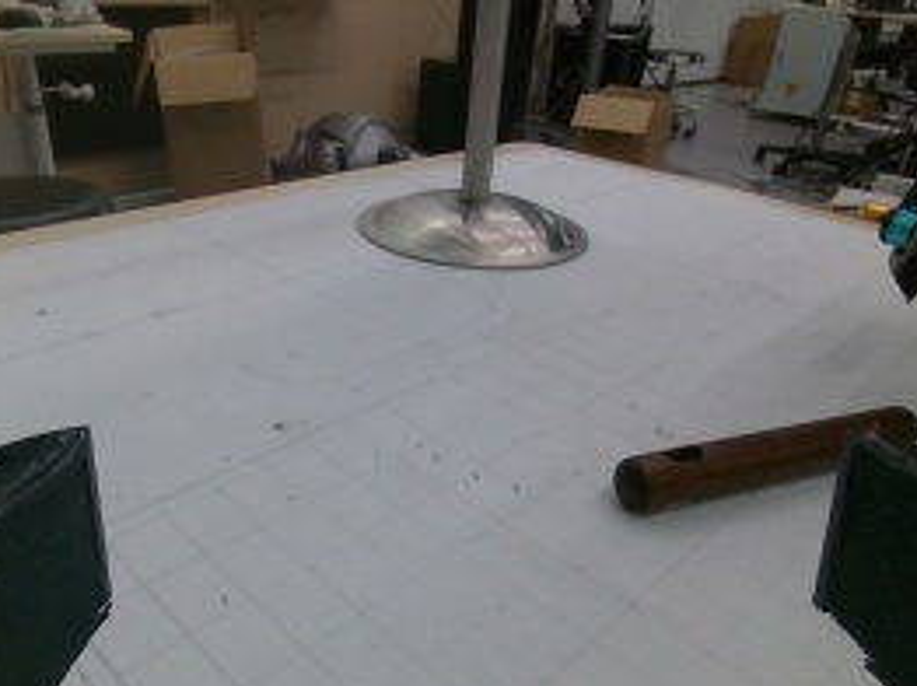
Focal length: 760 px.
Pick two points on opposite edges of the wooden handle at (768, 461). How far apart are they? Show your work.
True size ~ 2.0 cm
Edge pixels: (762, 431), (773, 486)
Size in the image = sqrt((773 - 762)**2 + (486 - 431)**2) = 56 px
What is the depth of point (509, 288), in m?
0.422
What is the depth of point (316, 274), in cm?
42.3
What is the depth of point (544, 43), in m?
3.295
